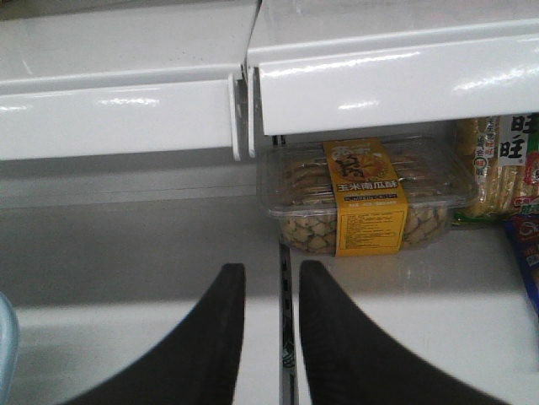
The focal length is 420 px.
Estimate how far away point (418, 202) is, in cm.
43.4
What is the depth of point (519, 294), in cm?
43.2
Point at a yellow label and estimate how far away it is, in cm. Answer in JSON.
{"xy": [370, 202], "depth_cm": 43.5}
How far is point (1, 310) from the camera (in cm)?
27.0
